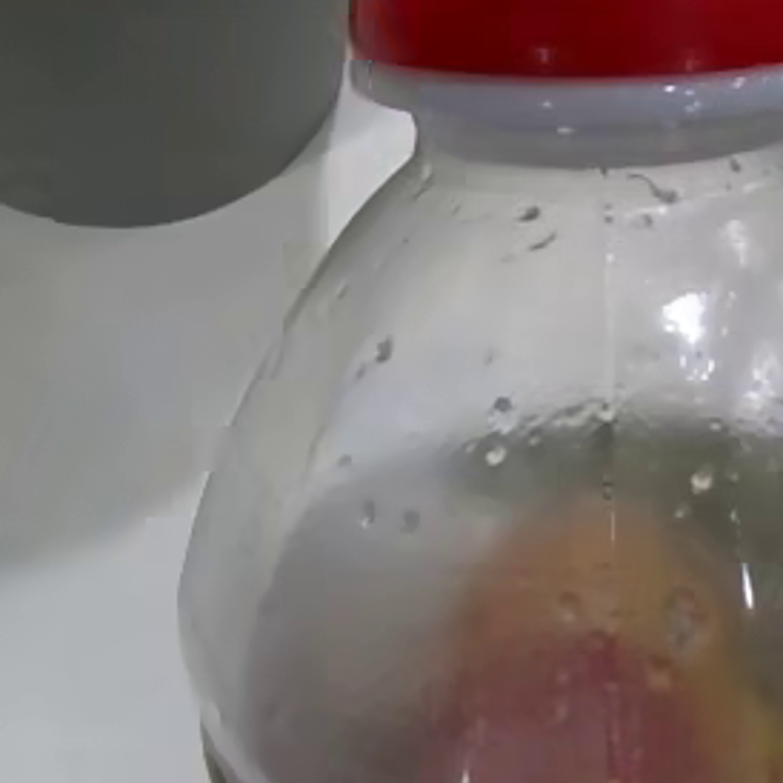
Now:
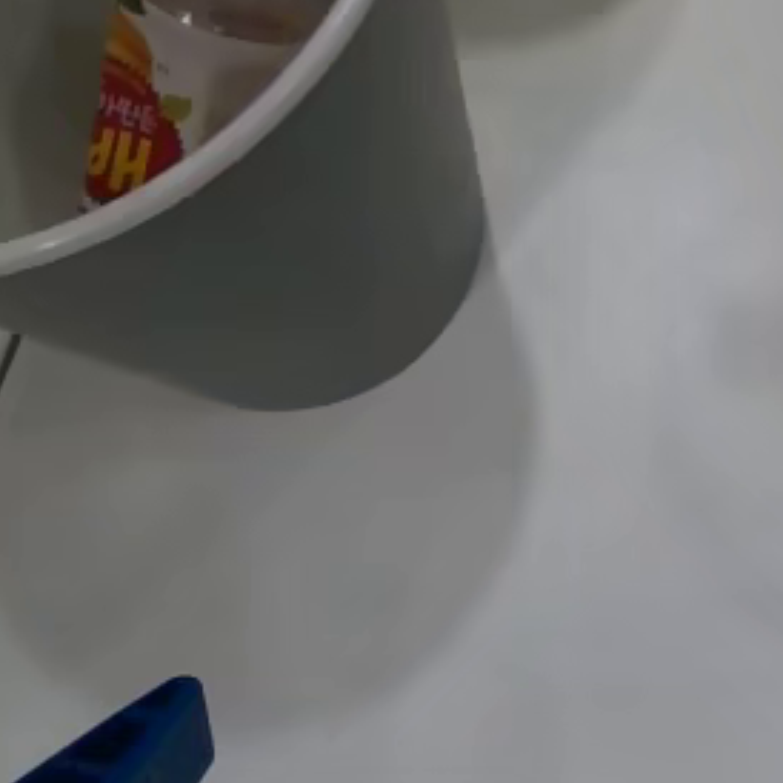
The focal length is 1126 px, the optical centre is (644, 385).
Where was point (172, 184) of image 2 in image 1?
out of view
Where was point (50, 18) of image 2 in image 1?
out of view
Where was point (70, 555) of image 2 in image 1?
out of view
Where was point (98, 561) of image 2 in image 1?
out of view
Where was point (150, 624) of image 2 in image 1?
out of view
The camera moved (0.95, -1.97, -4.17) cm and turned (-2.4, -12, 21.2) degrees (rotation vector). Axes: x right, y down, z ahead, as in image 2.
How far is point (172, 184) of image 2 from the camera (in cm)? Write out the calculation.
Match in image 1: out of view, so can't triangulate
Depth by eye ≈ 21.6 cm
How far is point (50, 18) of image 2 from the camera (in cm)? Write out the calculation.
Match in image 1: out of view, so can't triangulate
Depth by eye ≈ 40.0 cm
